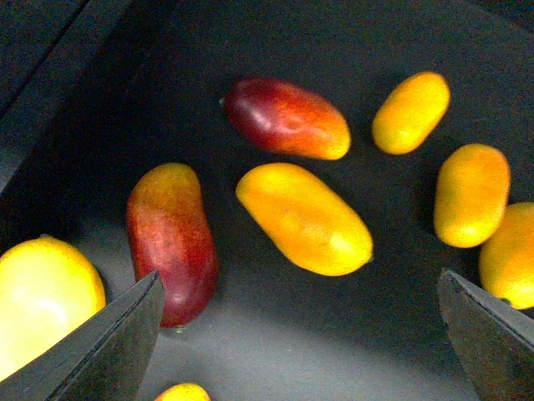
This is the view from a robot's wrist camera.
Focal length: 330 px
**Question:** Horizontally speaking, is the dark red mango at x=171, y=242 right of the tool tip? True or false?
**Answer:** false

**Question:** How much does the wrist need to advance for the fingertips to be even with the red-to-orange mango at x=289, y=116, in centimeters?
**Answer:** 19.7 centimeters

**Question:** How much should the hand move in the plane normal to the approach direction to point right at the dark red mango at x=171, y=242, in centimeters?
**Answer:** 7.3 centimeters to the left, then 6.4 centimeters down

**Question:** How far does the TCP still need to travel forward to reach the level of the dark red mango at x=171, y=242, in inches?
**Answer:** 4.1 inches

